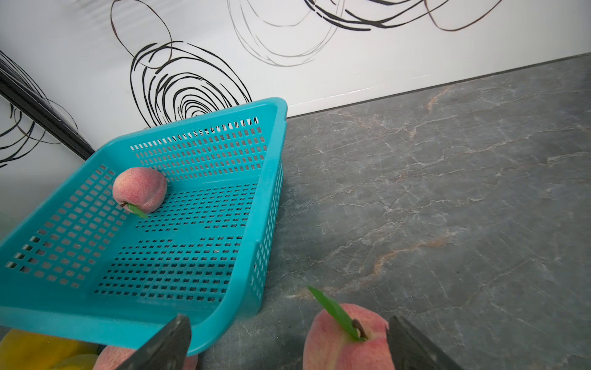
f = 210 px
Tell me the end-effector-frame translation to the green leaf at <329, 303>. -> right: 2 cm, down: 3 cm and forward: 2 cm
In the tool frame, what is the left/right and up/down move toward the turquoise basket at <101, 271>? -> left: 29 cm and down: 17 cm
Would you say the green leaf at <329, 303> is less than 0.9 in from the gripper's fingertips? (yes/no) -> no
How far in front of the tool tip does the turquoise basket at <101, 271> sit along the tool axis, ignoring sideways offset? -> approx. 16 cm
